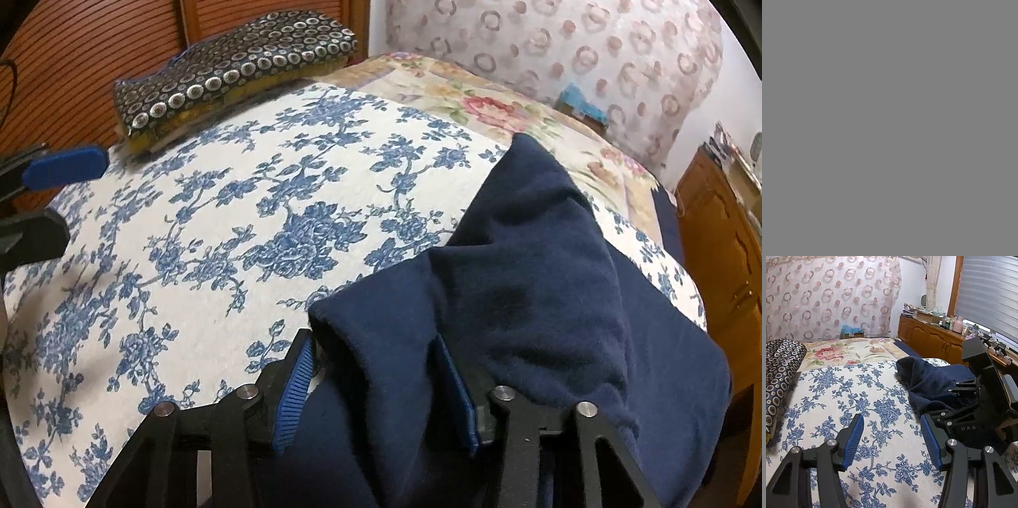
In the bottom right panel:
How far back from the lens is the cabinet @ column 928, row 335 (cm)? 168.3 centimeters
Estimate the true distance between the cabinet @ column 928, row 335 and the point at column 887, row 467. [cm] 178.3 centimeters
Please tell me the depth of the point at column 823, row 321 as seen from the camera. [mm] 1596 millimeters
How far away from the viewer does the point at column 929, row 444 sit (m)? 0.086 meters
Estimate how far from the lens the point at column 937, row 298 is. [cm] 179.0 centimeters
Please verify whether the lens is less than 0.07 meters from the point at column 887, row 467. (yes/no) no
